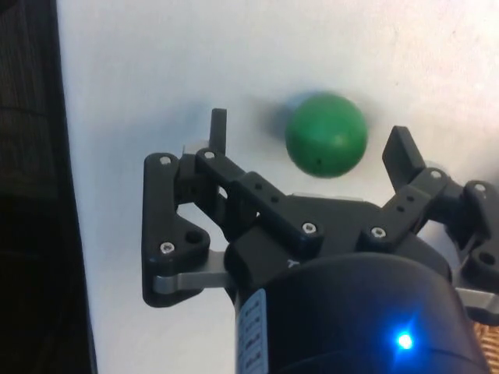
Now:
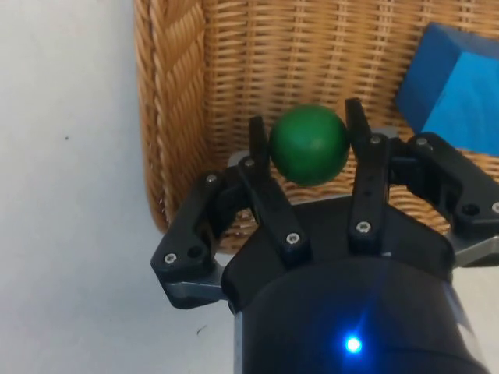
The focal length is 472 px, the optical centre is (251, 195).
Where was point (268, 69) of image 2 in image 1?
out of view
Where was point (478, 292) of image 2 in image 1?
out of view
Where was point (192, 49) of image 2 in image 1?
out of view
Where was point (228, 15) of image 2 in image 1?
out of view
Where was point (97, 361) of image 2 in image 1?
out of view
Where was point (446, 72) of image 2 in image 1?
out of view
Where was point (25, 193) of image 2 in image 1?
hidden
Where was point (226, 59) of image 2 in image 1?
out of view
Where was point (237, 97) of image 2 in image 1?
out of view
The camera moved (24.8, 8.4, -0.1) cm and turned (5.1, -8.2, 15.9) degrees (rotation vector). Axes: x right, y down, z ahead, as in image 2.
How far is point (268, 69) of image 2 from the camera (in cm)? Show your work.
In image 1: out of view, so can't triangulate
Depth ≈ 28.7 cm
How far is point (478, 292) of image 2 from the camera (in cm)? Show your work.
In image 1: out of view, so can't triangulate
Depth ≈ 42.5 cm
